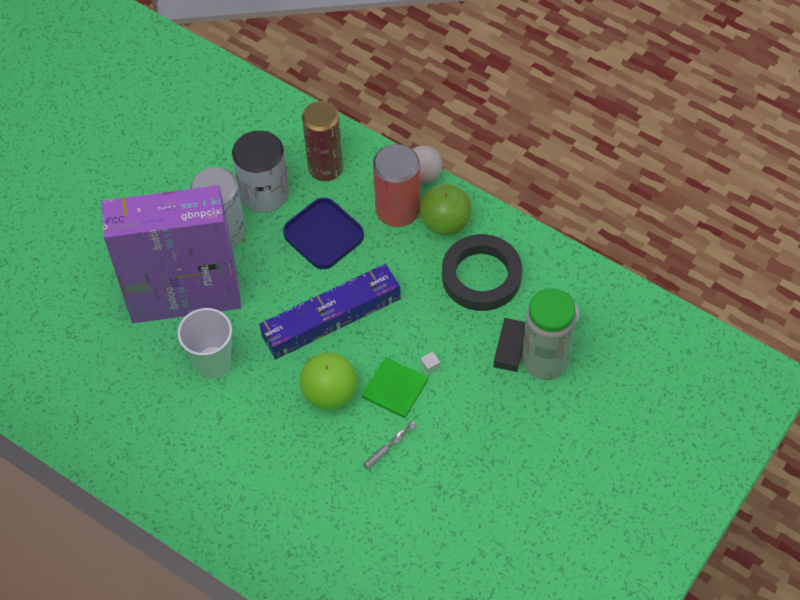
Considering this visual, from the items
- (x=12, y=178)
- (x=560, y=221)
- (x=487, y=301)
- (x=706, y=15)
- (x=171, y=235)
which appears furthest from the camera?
(x=706, y=15)

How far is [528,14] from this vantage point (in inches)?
137.71

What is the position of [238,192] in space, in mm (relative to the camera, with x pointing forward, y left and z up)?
(2260, 227, 151)

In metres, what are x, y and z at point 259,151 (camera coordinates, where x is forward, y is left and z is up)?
(2.285, 0.199, 0.211)

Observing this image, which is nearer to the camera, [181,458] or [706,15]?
[181,458]

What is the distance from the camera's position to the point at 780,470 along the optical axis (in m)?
2.94

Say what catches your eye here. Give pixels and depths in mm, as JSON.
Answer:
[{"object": "ball", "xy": [429, 164], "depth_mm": 2340}, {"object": "box", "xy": [171, 253], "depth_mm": 2134}]

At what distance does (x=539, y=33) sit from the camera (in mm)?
3471

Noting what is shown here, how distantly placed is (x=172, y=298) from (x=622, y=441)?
64.7 centimetres

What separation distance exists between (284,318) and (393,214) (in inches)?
8.98

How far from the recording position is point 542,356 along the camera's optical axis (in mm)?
2153

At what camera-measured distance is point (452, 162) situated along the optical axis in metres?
3.30

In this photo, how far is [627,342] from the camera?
88.30 inches

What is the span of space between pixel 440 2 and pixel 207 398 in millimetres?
1566

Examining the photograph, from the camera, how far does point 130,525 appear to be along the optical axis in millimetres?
1645

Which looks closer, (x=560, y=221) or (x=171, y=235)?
(x=171, y=235)

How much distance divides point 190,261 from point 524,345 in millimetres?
464

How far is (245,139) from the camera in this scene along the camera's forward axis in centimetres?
229.6
